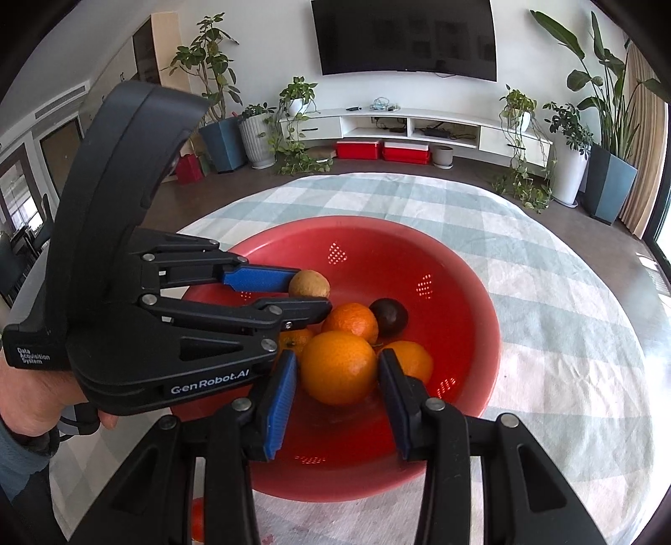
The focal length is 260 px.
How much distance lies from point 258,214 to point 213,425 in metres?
0.332

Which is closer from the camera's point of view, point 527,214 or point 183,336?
point 183,336

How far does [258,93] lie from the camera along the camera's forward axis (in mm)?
1794

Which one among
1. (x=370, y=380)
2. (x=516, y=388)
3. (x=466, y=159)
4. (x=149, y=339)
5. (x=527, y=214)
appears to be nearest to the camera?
(x=149, y=339)

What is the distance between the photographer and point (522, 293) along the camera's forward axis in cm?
19.8

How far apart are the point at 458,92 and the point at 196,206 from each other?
224.7cm

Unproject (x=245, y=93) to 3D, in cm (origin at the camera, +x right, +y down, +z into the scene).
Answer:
(-87.5, -189.6, 180.9)

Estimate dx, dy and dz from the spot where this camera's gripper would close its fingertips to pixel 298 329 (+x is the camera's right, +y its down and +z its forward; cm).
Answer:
(-2.4, -1.4, 2.1)

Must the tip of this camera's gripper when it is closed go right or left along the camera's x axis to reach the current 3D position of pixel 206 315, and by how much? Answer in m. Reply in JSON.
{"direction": "left", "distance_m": 0.056}

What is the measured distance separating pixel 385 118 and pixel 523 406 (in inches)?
85.58

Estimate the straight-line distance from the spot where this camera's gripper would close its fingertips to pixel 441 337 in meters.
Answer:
0.071

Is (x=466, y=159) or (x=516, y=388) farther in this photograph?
(x=466, y=159)

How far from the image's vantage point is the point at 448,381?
12.2 centimetres

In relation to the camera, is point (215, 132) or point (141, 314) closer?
point (141, 314)

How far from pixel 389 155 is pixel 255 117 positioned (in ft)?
3.803

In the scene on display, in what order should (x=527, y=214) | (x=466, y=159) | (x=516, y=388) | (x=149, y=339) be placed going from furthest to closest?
(x=466, y=159) → (x=527, y=214) → (x=516, y=388) → (x=149, y=339)

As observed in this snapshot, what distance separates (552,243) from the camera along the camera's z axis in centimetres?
24.6

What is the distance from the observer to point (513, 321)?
17.9 centimetres

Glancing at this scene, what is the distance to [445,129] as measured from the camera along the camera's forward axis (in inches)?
61.48

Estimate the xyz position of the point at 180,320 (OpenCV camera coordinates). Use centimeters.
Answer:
(-6.6, 1.2, 9.4)

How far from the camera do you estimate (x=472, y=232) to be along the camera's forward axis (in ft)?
0.889

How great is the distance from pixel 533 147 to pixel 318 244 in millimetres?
1835

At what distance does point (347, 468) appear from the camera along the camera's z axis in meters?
0.082

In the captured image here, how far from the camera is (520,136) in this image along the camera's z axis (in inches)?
43.69

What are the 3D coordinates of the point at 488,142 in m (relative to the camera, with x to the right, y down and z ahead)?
(1.008, -0.986, 1.268)

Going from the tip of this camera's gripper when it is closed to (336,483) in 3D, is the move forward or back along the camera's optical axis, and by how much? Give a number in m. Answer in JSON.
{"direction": "back", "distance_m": 0.053}

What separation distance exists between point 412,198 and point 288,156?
1929 millimetres
